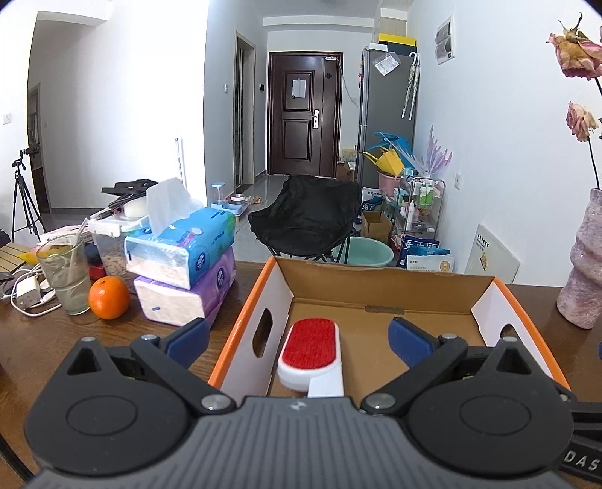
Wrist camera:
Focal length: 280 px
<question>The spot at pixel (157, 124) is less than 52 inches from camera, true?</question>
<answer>nope</answer>
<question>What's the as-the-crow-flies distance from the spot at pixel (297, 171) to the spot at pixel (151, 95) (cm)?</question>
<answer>approximately 276.7 centimeters</answer>
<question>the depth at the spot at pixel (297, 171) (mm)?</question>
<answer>approximately 4523 millimeters</answer>
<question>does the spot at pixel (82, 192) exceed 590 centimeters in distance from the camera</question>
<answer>nope</answer>
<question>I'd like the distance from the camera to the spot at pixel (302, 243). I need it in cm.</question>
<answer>approximately 143.0 centimeters</answer>
